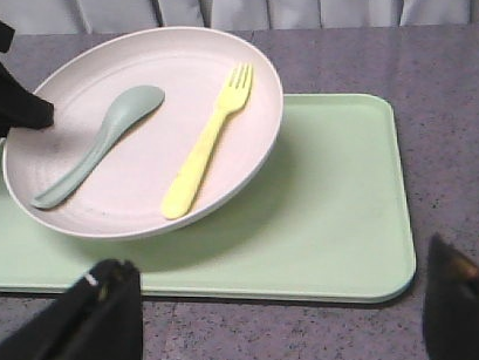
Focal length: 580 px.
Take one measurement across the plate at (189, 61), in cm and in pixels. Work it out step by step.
True span ≈ 22.8 cm
Opposite edges: (5, 180), (281, 88)
Span in pixels = √((281 − 5)² + (180 − 88)²) = 291 px
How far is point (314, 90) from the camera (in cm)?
63.1
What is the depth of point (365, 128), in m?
0.553
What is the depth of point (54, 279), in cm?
41.8
